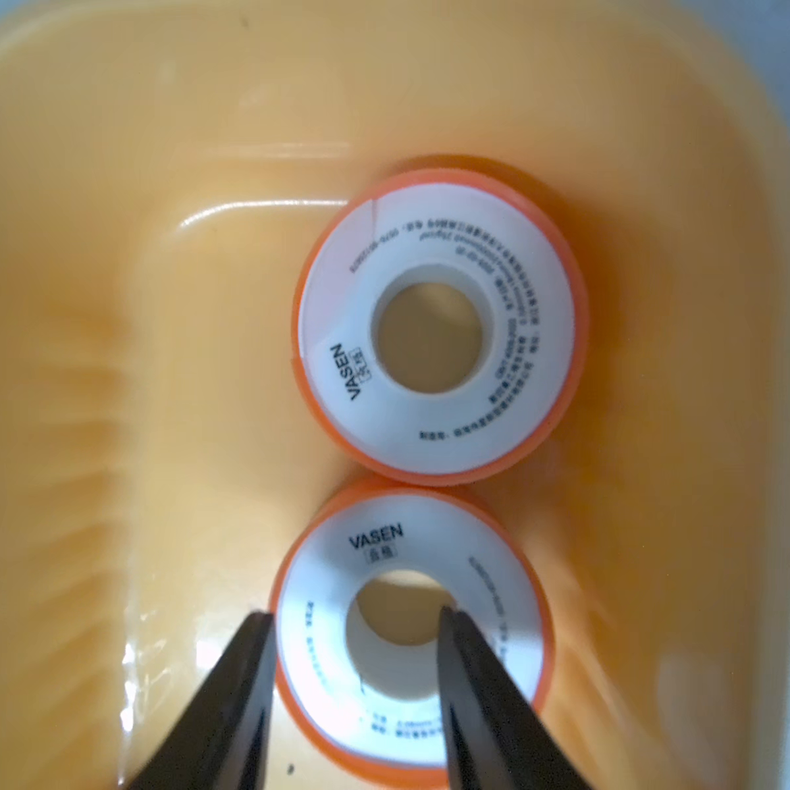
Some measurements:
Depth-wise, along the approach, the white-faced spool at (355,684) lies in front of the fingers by 5 millimetres.
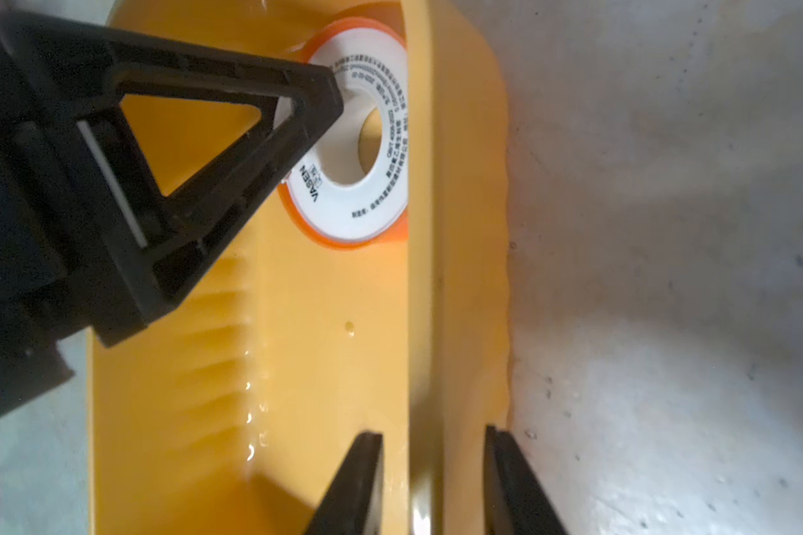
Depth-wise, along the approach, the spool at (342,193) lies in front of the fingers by 66 millimetres.
